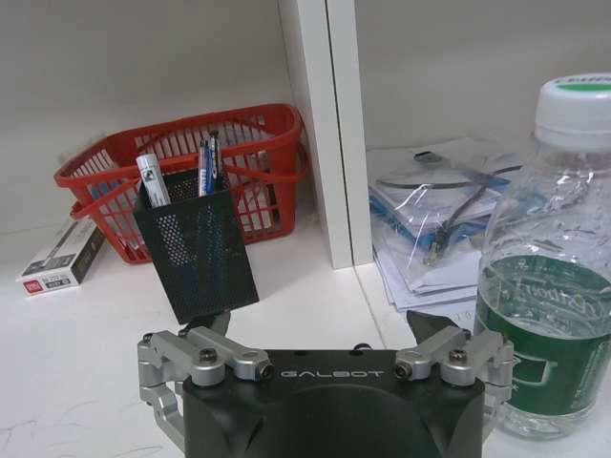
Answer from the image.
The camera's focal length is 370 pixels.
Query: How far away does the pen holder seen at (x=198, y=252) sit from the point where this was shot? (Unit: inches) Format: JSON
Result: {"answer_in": 11.6}
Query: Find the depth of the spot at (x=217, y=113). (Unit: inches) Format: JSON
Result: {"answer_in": 19.4}
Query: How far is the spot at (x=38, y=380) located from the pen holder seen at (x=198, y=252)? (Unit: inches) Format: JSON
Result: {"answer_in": 6.3}
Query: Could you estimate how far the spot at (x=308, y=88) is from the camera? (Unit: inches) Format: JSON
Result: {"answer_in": 10.7}
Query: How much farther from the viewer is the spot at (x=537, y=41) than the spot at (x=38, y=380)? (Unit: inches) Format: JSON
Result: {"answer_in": 8.2}
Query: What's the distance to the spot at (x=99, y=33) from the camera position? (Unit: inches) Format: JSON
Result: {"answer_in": 17.4}
